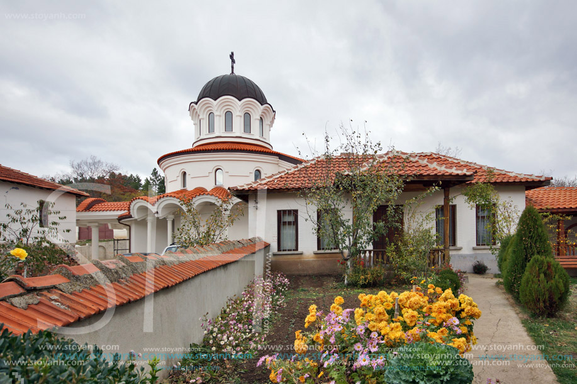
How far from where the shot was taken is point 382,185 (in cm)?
955

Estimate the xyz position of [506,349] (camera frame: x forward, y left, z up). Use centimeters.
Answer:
(520, -327, -236)

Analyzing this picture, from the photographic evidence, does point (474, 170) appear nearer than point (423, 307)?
No

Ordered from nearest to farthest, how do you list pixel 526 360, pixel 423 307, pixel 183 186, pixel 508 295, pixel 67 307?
pixel 67 307, pixel 423 307, pixel 526 360, pixel 508 295, pixel 183 186

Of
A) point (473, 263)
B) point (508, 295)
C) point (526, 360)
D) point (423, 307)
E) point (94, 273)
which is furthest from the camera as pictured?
point (473, 263)

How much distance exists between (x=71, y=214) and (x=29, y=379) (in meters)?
21.9

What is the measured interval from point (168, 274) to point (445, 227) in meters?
9.44

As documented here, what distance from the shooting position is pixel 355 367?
3168 millimetres

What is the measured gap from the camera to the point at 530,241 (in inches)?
290

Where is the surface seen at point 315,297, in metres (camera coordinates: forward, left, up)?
(8.76, -0.68, -2.68)

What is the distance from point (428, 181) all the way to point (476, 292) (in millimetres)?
3669

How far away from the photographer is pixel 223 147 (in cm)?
2138

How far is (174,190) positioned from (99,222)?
242 inches

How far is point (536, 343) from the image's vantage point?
534 centimetres

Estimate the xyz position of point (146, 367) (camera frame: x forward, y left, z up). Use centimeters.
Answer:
(341, 140, -174)

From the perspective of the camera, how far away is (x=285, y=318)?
6.77m

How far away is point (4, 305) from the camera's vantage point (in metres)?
2.02

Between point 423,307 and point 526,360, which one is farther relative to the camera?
point 526,360

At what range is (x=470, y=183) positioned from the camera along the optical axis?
12750 millimetres

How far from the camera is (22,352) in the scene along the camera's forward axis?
1.55 meters

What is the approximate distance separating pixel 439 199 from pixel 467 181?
6.24ft

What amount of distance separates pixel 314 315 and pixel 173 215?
59.9 feet

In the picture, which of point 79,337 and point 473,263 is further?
point 473,263
